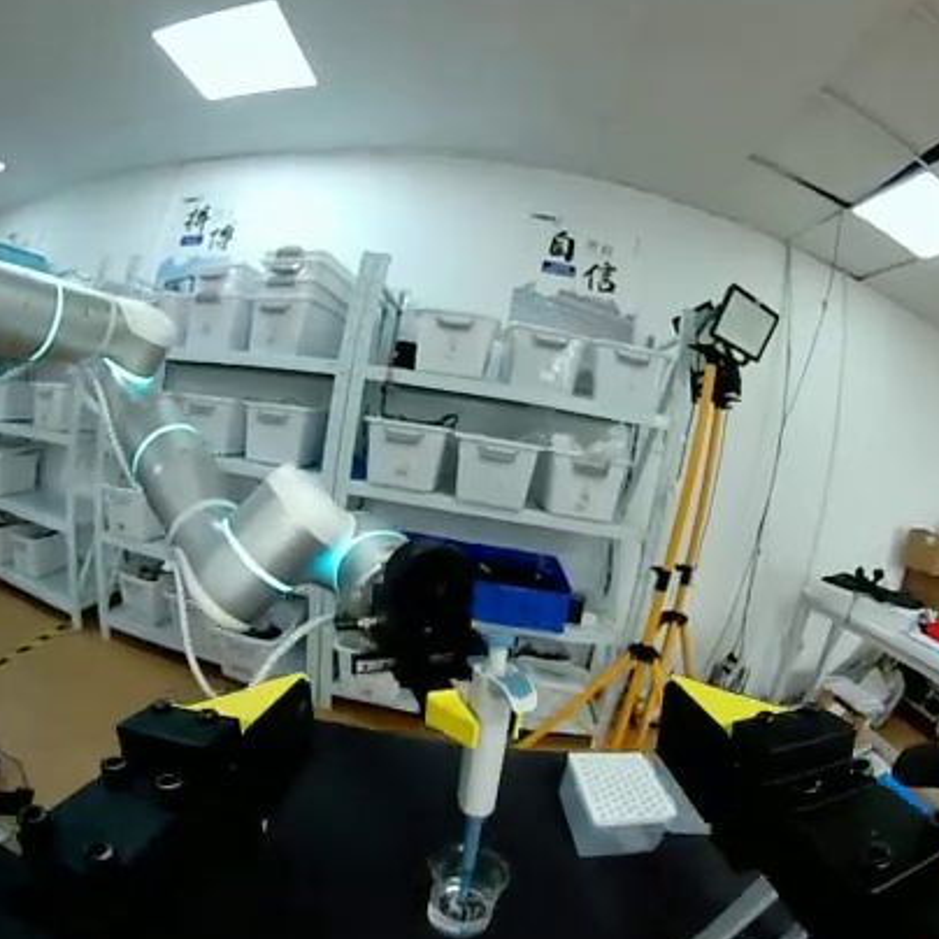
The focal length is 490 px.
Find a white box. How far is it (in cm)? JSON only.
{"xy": [405, 454], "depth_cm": 165.0}
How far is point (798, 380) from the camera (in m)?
2.22
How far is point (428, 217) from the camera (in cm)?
207.1
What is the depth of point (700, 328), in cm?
141.2
